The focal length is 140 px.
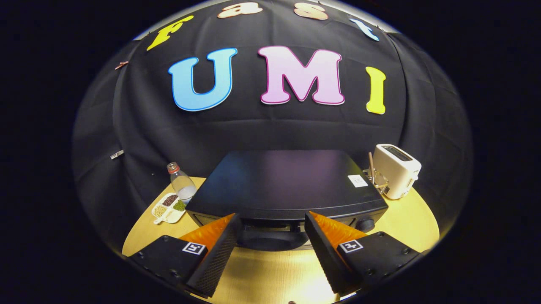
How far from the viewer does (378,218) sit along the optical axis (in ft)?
0.533

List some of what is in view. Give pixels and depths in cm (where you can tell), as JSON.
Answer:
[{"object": "light wooden table", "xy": [271, 274]}, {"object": "black toaster oven", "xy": [287, 181], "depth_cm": 23.0}, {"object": "small wire rack", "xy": [376, 177]}, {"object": "door handle", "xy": [272, 241]}, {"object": "white pop-up toaster", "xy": [397, 170]}, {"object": "red cap", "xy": [173, 168], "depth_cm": 25.7}]

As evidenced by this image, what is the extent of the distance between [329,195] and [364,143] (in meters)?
0.581

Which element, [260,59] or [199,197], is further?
[260,59]

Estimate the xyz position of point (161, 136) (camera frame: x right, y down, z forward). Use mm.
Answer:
(-574, -125, 518)

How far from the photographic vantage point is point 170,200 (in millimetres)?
399

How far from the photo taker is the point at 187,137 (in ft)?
1.780

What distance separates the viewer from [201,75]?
0.421 metres

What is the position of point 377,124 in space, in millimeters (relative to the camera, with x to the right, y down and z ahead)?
(538, -197, 557)

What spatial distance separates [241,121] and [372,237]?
1.839ft

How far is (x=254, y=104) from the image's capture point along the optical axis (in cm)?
50.2

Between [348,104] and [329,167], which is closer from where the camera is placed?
[329,167]

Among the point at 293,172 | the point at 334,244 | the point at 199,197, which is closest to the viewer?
the point at 334,244

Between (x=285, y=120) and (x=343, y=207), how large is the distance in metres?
0.453

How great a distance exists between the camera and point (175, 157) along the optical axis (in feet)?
1.907

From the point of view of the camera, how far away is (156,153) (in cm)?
55.4

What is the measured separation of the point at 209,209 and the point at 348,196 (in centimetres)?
20.9

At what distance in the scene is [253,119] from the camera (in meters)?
0.529
